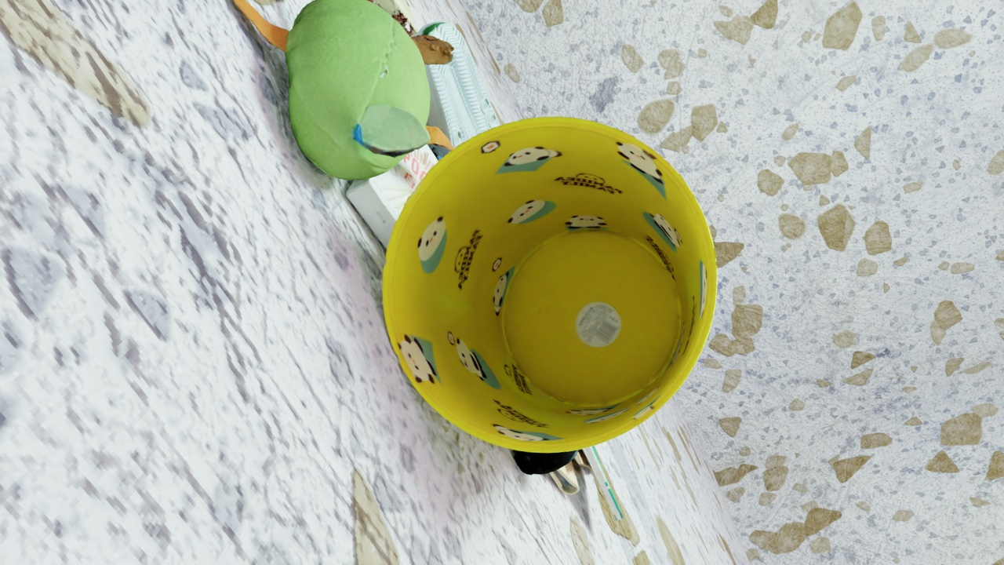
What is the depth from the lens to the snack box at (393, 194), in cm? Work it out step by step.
Edges: (428, 146), (374, 236)
Real size across the line of sight ≈ 9.2 cm
Size in pixels = √((428 − 374)² + (236 − 146)²) = 105 px
Focal length ≈ 720 px
Depth = focal length × real size ÷ size in pixels = 720 × 9.2 ÷ 105 = 63.1 cm
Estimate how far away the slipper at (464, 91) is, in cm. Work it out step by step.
Edges: (423, 26), (469, 139)
Real size across the line of sight ≈ 15.0 cm
Size in pixels = √((469 − 423)² + (139 − 26)²) = 122 px
Depth = focal length × real size ÷ size in pixels = 720 × 15.0 ÷ 122 = 88.5 cm
